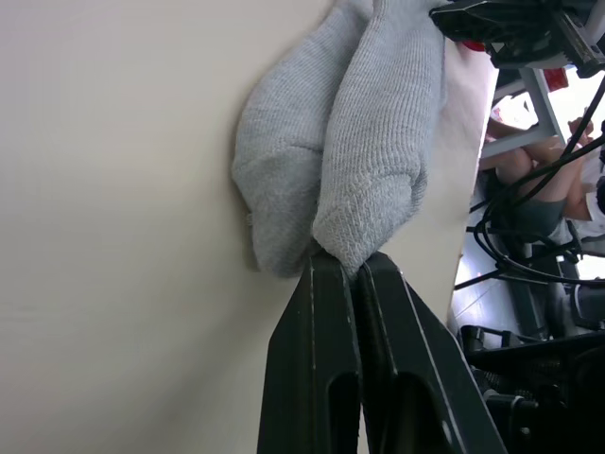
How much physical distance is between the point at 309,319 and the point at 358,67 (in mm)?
100

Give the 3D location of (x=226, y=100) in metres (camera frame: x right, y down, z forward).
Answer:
(-0.027, -0.044, 0.131)

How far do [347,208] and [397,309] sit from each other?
0.082 ft

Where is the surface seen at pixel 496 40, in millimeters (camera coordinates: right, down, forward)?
(121, -116, 229)

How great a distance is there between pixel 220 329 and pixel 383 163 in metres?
0.062

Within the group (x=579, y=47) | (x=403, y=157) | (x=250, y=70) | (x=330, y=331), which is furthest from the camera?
(x=579, y=47)

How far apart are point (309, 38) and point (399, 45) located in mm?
37

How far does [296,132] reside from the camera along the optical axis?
0.377 ft

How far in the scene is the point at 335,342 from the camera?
6.1cm

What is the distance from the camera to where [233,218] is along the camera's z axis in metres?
0.118

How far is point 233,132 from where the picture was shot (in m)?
0.129

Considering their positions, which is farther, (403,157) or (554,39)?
(554,39)

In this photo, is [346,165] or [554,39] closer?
[346,165]

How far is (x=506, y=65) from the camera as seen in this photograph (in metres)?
0.252

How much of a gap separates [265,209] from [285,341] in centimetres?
4.8

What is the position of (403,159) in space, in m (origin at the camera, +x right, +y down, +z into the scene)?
(0.025, -0.016, 0.090)

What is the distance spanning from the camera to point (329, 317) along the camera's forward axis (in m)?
0.065

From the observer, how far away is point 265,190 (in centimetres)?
10.6

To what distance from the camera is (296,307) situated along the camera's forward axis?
0.070 metres

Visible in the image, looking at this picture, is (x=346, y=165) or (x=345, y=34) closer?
(x=346, y=165)

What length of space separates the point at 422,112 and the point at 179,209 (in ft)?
0.252

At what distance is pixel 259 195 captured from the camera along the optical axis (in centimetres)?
10.7

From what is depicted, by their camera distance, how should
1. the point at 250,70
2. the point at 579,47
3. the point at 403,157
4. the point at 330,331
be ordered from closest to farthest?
the point at 330,331
the point at 403,157
the point at 250,70
the point at 579,47
